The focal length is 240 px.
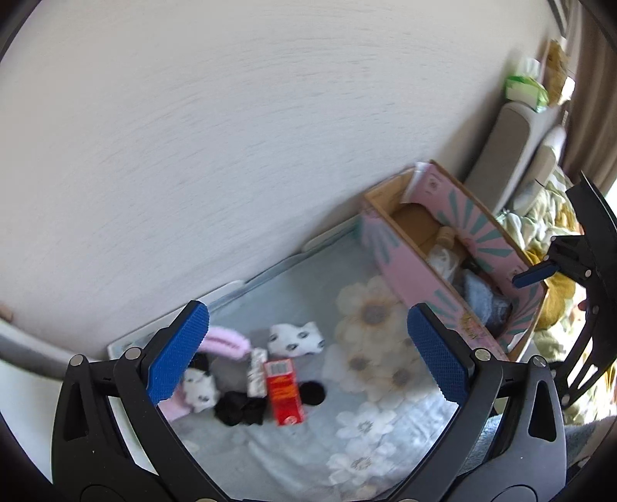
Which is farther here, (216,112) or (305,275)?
(305,275)

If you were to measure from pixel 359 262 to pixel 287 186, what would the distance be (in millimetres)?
196

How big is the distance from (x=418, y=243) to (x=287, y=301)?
0.250 meters

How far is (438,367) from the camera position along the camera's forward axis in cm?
7.4

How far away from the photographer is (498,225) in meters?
0.292

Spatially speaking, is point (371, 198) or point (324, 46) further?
point (371, 198)

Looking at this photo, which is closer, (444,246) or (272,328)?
(272,328)

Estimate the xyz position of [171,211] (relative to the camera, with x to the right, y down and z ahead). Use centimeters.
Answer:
(-12.3, -2.6, 18.5)

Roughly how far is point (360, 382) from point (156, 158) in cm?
35.1

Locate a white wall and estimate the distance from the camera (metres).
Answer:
(231, 134), 0.167 metres

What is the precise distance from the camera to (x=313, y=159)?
0.785ft

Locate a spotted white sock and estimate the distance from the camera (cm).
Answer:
(294, 338), 30.1 cm

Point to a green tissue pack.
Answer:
(526, 86)

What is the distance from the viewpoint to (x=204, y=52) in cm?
10.5

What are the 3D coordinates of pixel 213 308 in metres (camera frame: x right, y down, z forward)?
(-0.149, 0.106, 0.339)

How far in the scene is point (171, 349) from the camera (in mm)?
73

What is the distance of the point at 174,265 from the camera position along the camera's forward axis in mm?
236

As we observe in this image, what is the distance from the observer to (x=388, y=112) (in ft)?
0.783

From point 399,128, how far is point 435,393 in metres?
0.382

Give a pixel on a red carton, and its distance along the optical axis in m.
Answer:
(284, 391), 0.244 m

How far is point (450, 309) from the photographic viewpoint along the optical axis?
0.252 meters
